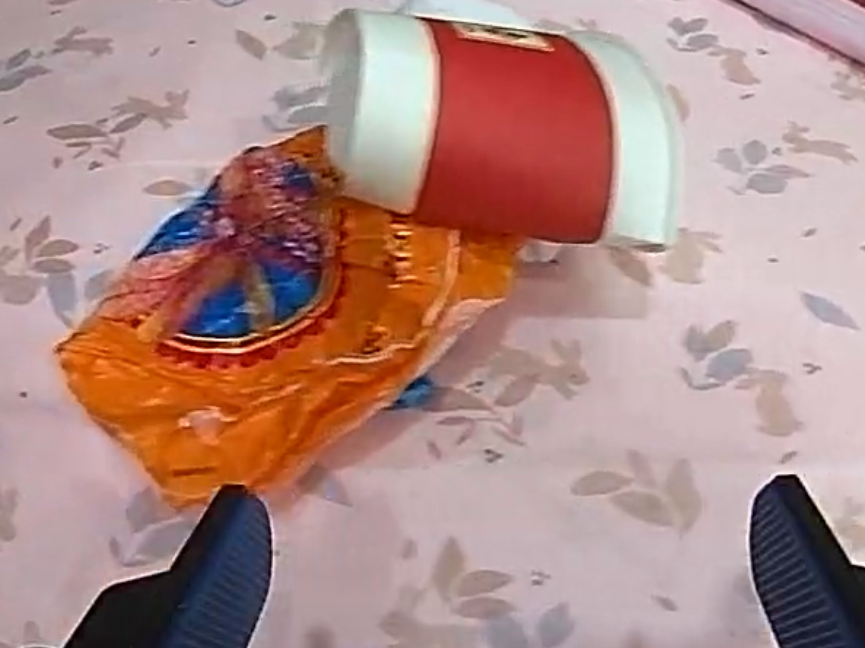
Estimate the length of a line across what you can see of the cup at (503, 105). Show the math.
Actual size ≈ 5.6 cm
Opposite edges: (492, 238), (511, 27)
Size in pixels = √((511 - 492)² + (238 - 27)²) = 212 px
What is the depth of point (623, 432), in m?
0.239
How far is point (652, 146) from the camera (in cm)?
23.0
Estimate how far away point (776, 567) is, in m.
0.107
